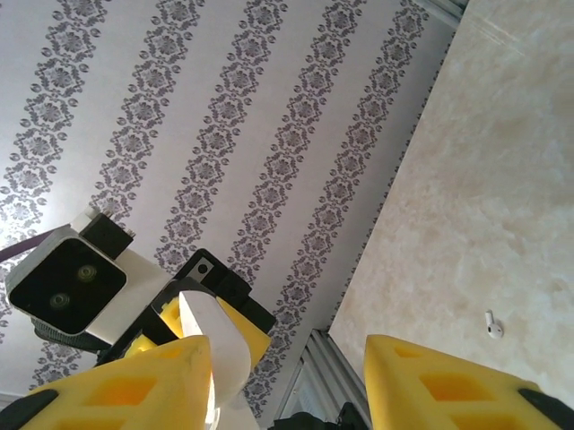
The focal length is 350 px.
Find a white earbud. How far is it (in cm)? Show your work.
Pixel: (495, 331)
Edges: (485, 314), (499, 337)
Size in the image = sqrt((499 - 485)^2 + (337 - 314)^2) = 27 px
Physical size: about 2.9 cm
Distance from the camera = focal length * physical size / size in the image = 350 * 2.9 / 27 = 37.6 cm
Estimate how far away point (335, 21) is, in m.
0.668
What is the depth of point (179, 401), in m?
0.068
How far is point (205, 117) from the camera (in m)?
0.647
